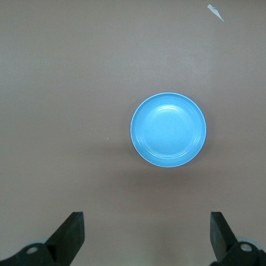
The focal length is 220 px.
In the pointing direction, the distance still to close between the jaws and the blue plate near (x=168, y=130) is 0.418 m.
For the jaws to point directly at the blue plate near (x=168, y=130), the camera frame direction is up.
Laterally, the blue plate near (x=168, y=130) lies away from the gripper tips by 0.029 m to the right.
